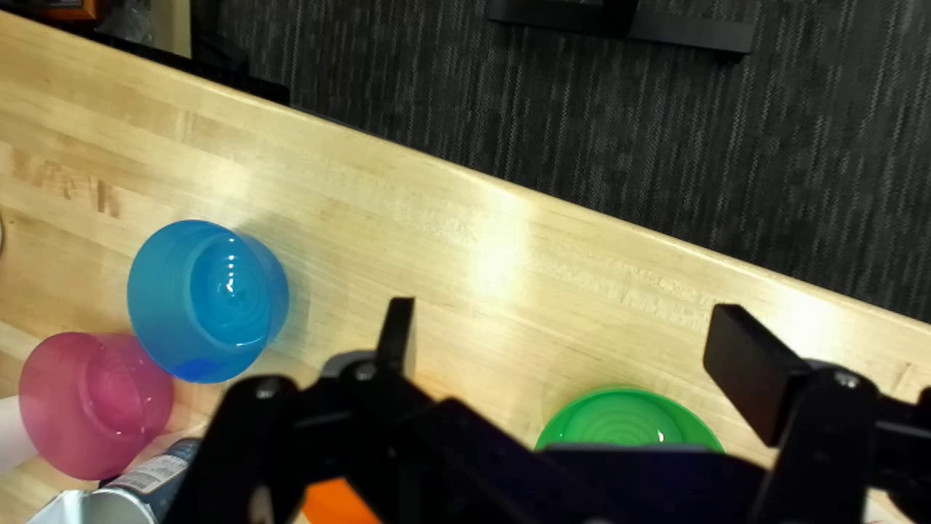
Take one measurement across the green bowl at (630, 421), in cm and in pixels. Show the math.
Actual span ≈ 9.7 cm
Edges: (551, 418), (701, 420)
Span in pixels = √((701 - 551)² + (420 - 418)²) = 150 px
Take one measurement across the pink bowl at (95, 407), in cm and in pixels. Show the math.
Actual span ≈ 12.5 cm
Edges: (38, 344), (139, 453)
Span in pixels = √((139 - 38)² + (453 - 344)²) = 149 px
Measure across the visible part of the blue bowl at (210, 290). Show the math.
Actual span ≈ 12.1 cm
Edges: (150, 357), (254, 239)
Span in pixels = √((254 - 150)² + (357 - 239)²) = 157 px
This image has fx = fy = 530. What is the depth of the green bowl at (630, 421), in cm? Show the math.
Distance = focal length · actual span / span in pixels = 530 · 9.7 / 150 = 34.3 cm
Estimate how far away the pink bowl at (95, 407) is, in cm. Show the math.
Distance = focal length · actual span / span in pixels = 530 · 12.5 / 149 = 44.5 cm
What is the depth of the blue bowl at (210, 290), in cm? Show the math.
Distance = focal length · actual span / span in pixels = 530 · 12.1 / 157 = 40.8 cm
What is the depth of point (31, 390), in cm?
45.2
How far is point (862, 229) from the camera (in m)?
1.038
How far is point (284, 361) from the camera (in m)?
0.429
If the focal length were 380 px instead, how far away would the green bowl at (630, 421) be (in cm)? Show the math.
Distance = focal length · actual span / span in pixels = 380 · 9.7 / 150 = 24.6 cm
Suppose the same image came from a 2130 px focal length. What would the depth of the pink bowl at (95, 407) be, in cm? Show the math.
Distance = focal length · actual span / span in pixels = 2130 · 12.5 / 149 = 178.7 cm
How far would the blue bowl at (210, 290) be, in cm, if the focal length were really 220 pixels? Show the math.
Distance = focal length · actual span / span in pixels = 220 · 12.1 / 157 = 17.0 cm
